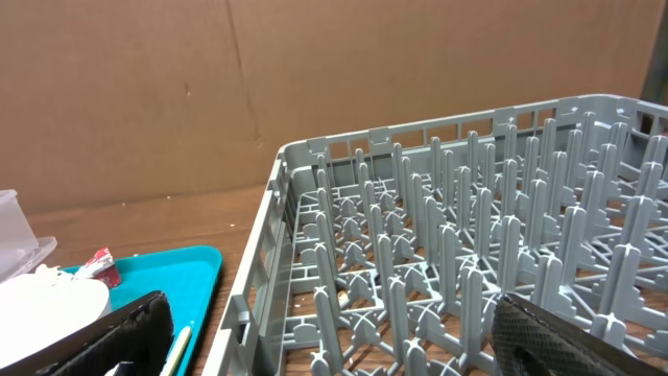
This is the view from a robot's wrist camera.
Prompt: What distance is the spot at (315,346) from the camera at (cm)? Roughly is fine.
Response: The camera is 30 cm from the spot at (315,346).

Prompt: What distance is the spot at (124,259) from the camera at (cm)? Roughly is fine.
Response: The camera is 45 cm from the spot at (124,259).

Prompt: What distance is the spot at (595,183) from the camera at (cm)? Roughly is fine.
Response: The camera is 32 cm from the spot at (595,183).

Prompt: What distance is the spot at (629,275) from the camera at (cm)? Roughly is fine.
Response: The camera is 24 cm from the spot at (629,275).

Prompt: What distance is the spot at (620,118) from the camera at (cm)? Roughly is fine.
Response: The camera is 43 cm from the spot at (620,118).

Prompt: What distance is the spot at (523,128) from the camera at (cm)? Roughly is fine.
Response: The camera is 48 cm from the spot at (523,128).

